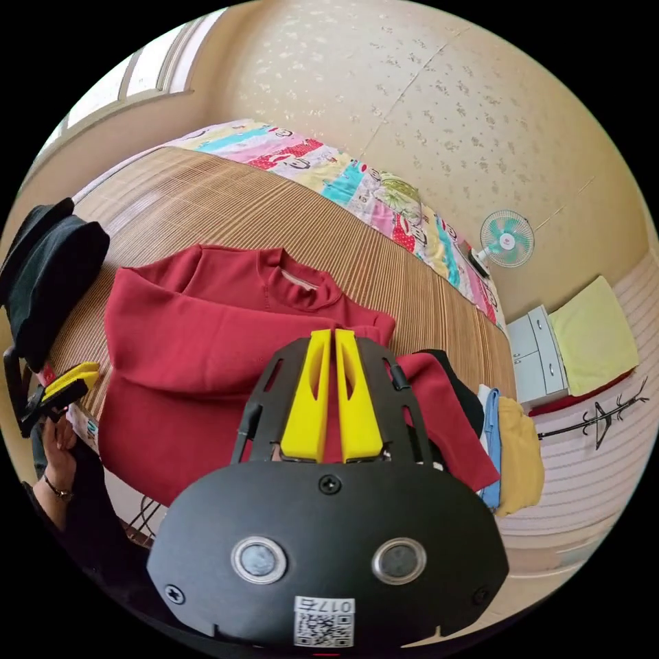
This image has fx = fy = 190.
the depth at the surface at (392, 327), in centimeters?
41.3 centimetres

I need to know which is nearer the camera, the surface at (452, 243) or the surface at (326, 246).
the surface at (326, 246)

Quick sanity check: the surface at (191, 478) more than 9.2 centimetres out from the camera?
yes

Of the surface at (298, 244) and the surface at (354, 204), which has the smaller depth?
the surface at (298, 244)

